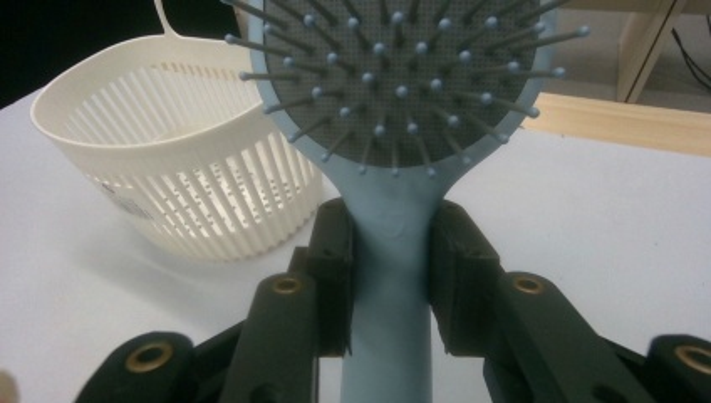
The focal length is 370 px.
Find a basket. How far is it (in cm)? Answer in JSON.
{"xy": [168, 168], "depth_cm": 17.2}
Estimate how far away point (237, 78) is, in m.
0.261
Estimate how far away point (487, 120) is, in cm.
7.9
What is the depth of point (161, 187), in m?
0.181
